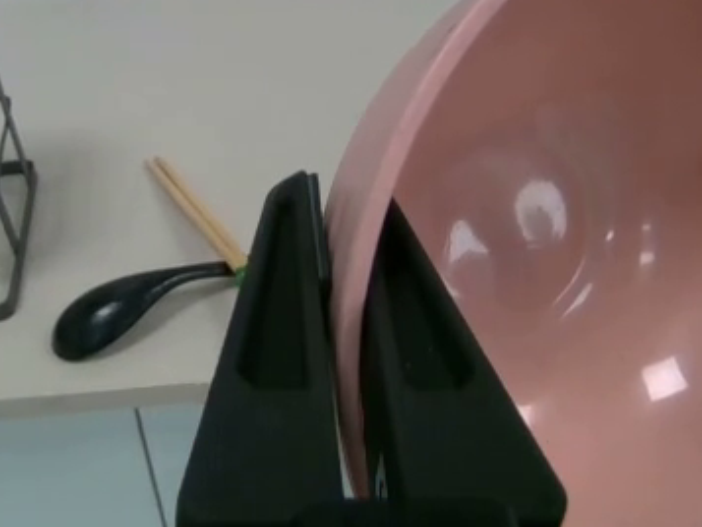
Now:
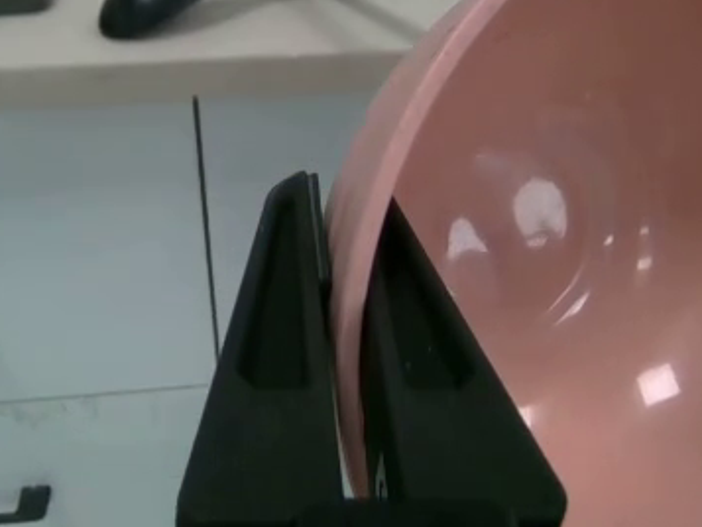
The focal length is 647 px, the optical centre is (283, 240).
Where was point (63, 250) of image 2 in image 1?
[35, 486]
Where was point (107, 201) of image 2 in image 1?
[68, 458]
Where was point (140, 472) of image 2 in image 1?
out of view
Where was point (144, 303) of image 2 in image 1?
[105, 513]
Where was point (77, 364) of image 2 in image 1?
out of view
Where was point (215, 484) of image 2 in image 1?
on the gripper
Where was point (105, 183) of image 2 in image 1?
[65, 448]
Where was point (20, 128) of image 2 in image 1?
out of view
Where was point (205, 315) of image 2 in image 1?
[157, 518]
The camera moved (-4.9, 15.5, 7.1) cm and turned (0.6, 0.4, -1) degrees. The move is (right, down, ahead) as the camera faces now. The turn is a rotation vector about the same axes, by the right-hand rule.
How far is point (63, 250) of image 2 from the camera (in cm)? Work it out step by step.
Match in image 1: (35, 486)
Lens distortion: small
With the camera's turn undone = (35, 486) rotated by (-0.6, -0.4, 1) degrees = (24, 490)
Parallax in y = 490 - 250 = 240 px
Pixels from centre = 490 - 240 = 250 px
Depth = (focal length × move down - pixels from centre × move ahead) / parallax = (647 × 15.5 - 250 × 7.1) / 240 = (10028.5 - 1775) / 240 = 8253.5 / 240 = 34.4 cm
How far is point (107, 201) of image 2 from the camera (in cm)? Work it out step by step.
Match in image 1: (68, 458)
Lens distortion: small
With the camera's turn undone = (68, 458) rotated by (-0.6, -0.4, 1) degrees = (58, 462)
Parallax in y = 462 - 201 = 261 px
Pixels from centre = 462 - 240 = 222 px
Depth = (focal length × move down - pixels from centre × move ahead) / parallax = (647 × 15.5 - 222 × 7.1) / 261 = (10028.5 - 1576.2) / 261 = 8452.3 / 261 = 32.4 cm
